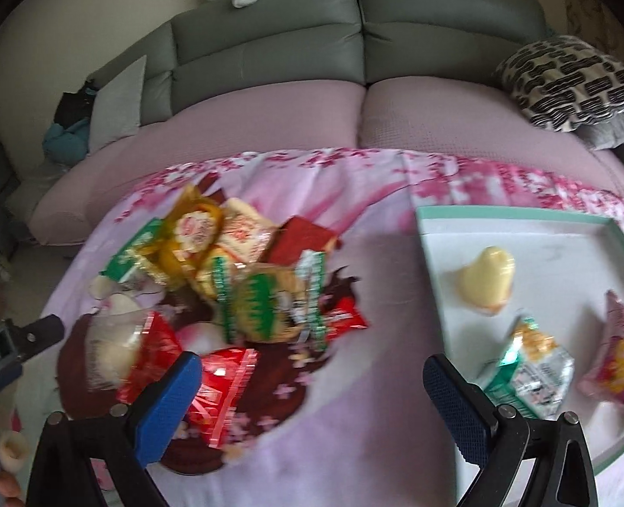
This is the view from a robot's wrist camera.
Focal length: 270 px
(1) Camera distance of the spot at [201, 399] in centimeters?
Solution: The distance between the camera and the spot at [201, 399] comes out to 13.3 centimeters.
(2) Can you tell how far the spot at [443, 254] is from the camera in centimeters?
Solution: Along the camera's viewing axis, the spot at [443, 254] is 20.2 centimeters out.
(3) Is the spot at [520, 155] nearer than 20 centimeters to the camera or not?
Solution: no
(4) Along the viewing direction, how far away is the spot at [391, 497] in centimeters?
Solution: The camera sees the spot at [391, 497] at a depth of 9.8 centimeters.
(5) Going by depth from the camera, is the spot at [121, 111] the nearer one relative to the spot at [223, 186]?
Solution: no
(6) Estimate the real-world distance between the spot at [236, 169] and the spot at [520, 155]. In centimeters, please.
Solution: Between the spot at [236, 169] and the spot at [520, 155], the distance is 43.4 centimeters.
